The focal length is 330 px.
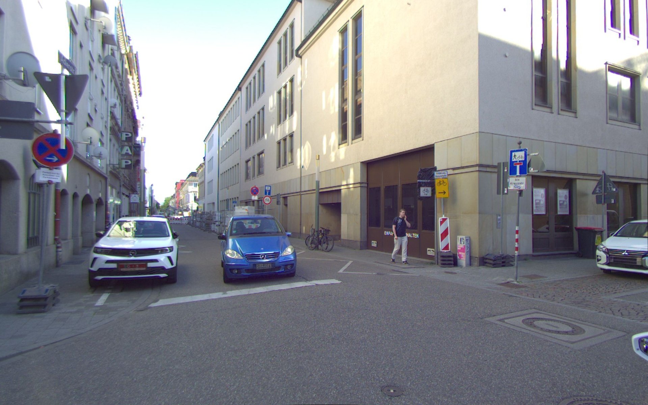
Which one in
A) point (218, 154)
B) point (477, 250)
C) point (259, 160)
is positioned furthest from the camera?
point (218, 154)

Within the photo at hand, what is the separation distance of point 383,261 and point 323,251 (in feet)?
12.7

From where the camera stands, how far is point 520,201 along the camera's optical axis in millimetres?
11033

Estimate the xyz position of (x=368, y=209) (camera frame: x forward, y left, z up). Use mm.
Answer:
(16876, -2132, -195)

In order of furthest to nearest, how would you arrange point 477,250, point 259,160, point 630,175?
point 259,160 → point 630,175 → point 477,250

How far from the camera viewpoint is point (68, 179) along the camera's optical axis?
38.2ft

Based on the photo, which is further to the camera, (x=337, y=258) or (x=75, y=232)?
(x=75, y=232)

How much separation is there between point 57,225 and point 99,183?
7.80m

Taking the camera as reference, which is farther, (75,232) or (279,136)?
(279,136)

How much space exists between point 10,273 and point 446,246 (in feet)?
36.6

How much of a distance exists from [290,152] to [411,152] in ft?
43.1

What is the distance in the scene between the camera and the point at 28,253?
7.89 meters

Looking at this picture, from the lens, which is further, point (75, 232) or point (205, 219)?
point (205, 219)

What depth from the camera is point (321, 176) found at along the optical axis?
64.8ft

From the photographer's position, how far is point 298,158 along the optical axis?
23.0 m

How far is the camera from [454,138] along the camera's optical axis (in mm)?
10950

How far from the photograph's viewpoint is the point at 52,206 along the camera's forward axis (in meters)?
9.80

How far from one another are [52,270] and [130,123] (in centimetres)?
3248

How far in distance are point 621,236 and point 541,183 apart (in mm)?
3219

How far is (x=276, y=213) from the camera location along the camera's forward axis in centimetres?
2678

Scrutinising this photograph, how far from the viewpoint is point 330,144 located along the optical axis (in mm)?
18730

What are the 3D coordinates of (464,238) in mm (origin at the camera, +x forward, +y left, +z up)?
(10435, -4351, -1024)

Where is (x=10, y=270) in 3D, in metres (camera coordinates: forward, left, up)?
(6.92, 6.58, -1.32)
